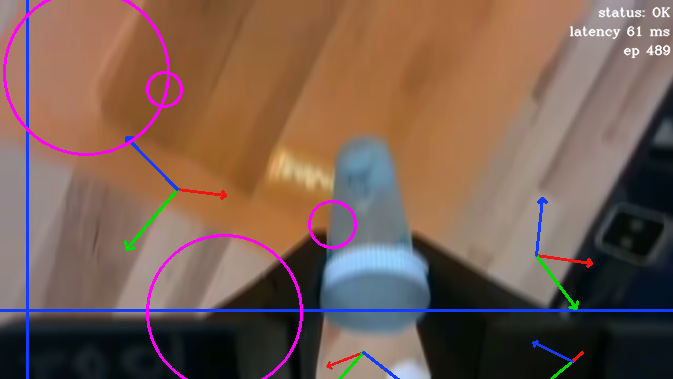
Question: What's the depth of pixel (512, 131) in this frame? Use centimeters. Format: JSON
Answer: {"result_cm": 27.0}

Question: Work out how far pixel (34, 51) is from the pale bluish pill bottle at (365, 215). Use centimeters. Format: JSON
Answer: {"result_cm": 17.6}

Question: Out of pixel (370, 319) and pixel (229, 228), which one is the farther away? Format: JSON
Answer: {"result": "pixel (229, 228)"}

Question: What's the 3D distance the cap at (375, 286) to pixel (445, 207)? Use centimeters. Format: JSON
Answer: {"result_cm": 20.0}

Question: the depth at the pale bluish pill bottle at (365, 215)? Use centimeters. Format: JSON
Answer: {"result_cm": 9.1}

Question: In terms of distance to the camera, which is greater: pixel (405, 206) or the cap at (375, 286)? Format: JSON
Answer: {"result": "pixel (405, 206)"}

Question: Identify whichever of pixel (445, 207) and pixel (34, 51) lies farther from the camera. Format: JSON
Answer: {"result": "pixel (445, 207)"}

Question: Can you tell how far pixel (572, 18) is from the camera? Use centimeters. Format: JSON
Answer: {"result_cm": 26.4}

